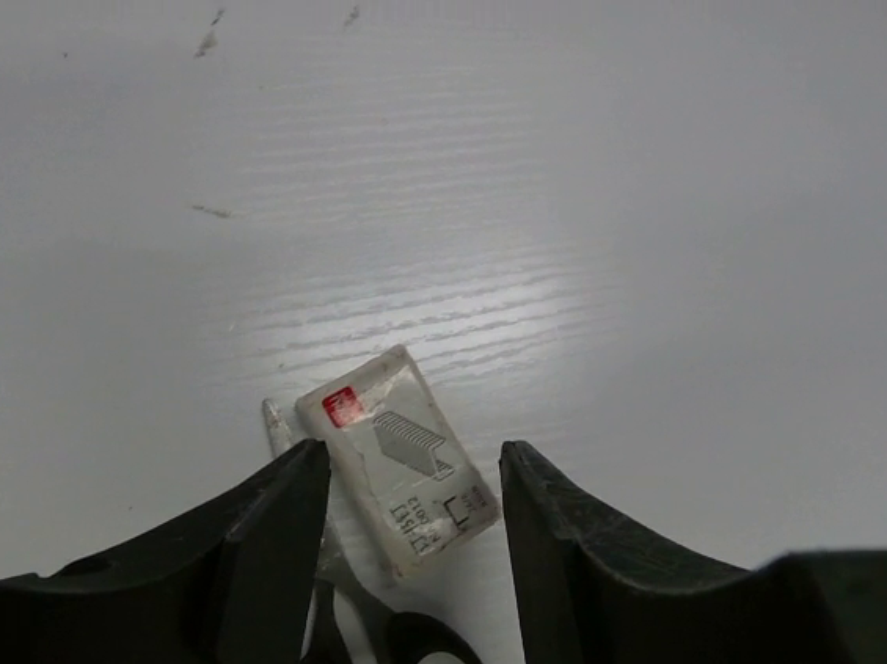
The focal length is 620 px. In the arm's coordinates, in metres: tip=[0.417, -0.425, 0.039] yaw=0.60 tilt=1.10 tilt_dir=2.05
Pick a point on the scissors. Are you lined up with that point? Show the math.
Scissors: pixel (402, 638)
Going straight down, the gripper lands at: (409, 452)
Offset right in the image ~ 0.001 m
Offset up in the image ~ -0.047 m
Image right, in the arm's axes = (cos(yaw), sin(yaw)) = (cos(0.60), sin(0.60)) = (0.825, 0.565)
Image up, in the arm's axes = (-sin(yaw), cos(yaw)) = (-0.565, 0.825)
Move = offset right * image right + offset up * image up = 0.001 * (0.825, 0.565) + (-0.047) * (-0.565, 0.825) = (0.027, -0.038) m
Goal = tip + move = (0.417, -0.425) + (0.027, -0.038) = (0.444, -0.463) m
Length of the move = sqrt(0.027**2 + (-0.038)**2) = 0.047 m
Lined up (within 0.02 m)? 0.047 >= 0.02, so no
